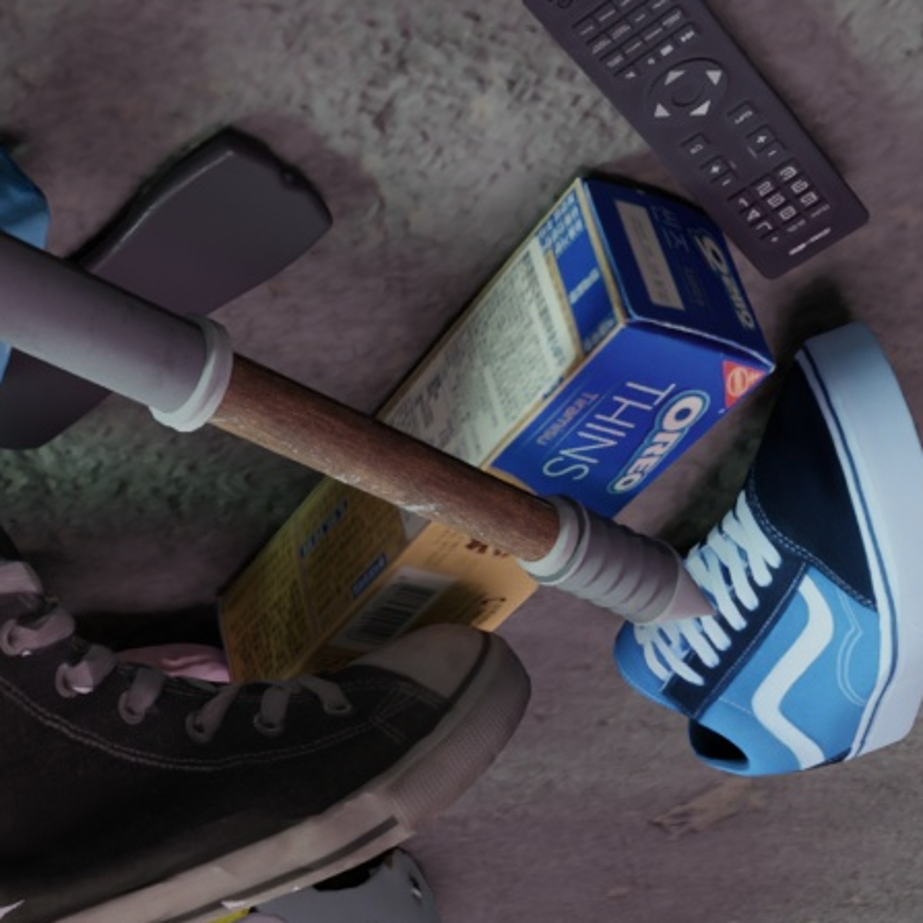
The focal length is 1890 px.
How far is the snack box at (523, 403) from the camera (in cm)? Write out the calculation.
Opposite edges: (668, 192), (242, 681)
Physical size ≈ 19.5 cm
Size in the image = sqrt((668 - 242)^2 + (681 - 192)^2) = 649 px
Distance = focal length * physical size / size in the image = 1890 * 19.5 / 649 = 56.8 cm
